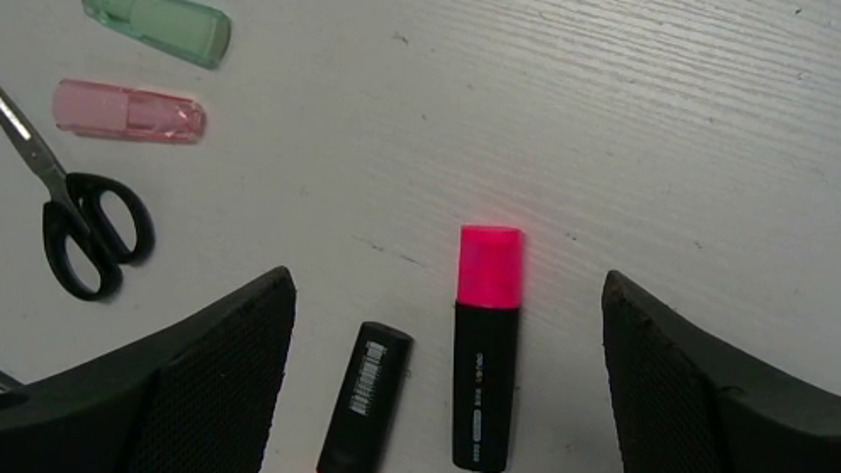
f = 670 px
Question: Distance of the pink capsule from the gripper fingertips?
1. 27.2 centimetres
2. 18.8 centimetres
Answer: 1

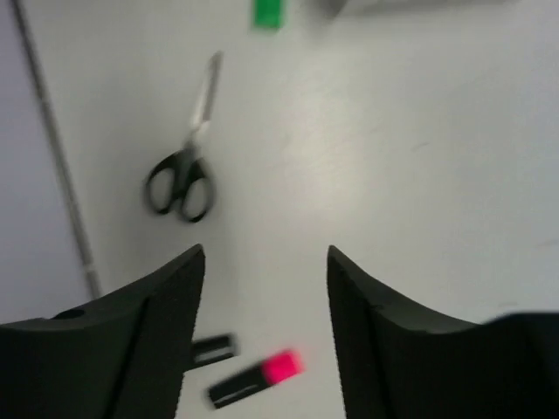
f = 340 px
Question: Distance of the black-handled scissors from the gripper fingertips?
1. 19.3 centimetres
2. 9.8 centimetres
Answer: 1

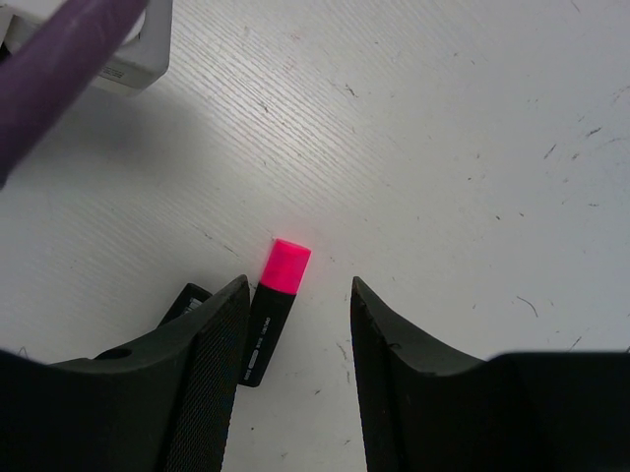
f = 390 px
Question: Distance of the pink cap from the gripper fingertips?
1. 19.8 centimetres
2. 11.4 centimetres
3. 34.6 centimetres
Answer: 2

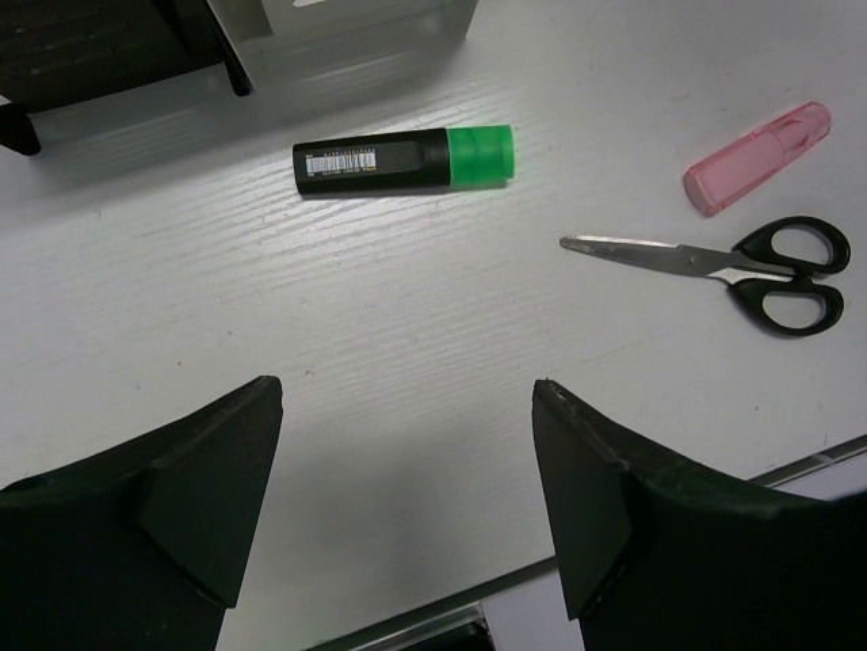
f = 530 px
Question: Distance of the green cap from the gripper fingertips?
1. 7.7 centimetres
2. 14.7 centimetres
3. 4.0 centimetres
4. 28.3 centimetres
Answer: 2

